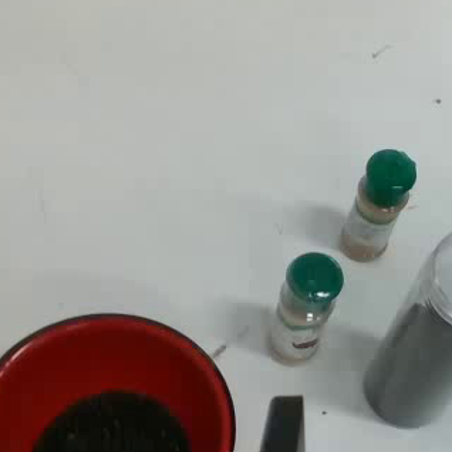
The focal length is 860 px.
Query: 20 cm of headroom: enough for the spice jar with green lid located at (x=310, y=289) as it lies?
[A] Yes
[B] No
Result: [A] Yes
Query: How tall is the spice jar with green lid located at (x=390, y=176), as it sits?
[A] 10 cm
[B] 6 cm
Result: [A] 10 cm
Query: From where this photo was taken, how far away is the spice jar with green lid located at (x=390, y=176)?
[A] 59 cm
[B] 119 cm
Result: [A] 59 cm
